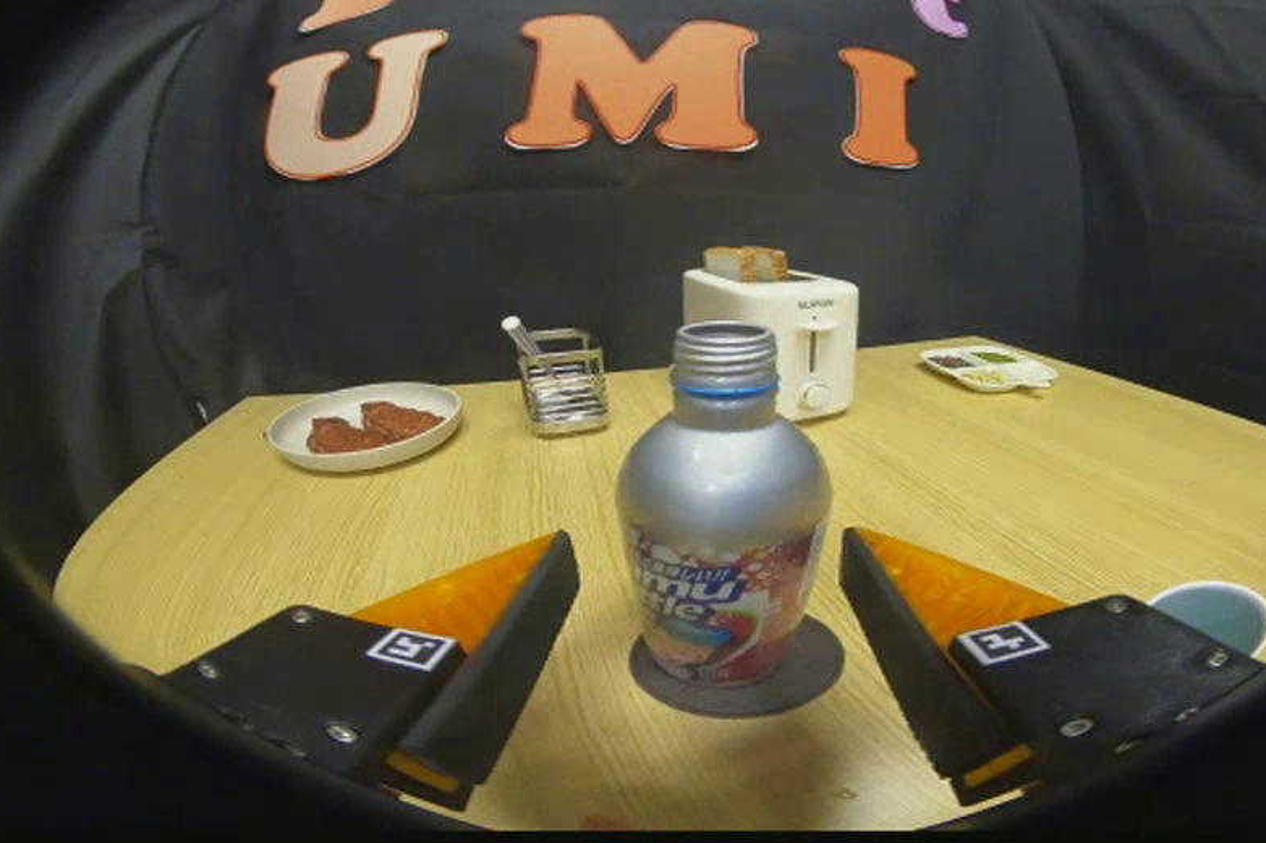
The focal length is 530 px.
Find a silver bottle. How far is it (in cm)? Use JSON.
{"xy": [724, 499], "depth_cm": 13.8}
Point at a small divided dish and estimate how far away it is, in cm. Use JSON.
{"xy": [989, 368], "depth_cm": 56.7}
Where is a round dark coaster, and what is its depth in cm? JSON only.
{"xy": [811, 677], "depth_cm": 17.6}
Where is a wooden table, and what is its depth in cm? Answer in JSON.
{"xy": [1067, 482], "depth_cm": 31.2}
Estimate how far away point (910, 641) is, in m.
0.087
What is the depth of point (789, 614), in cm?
16.0
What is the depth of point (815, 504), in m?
0.148
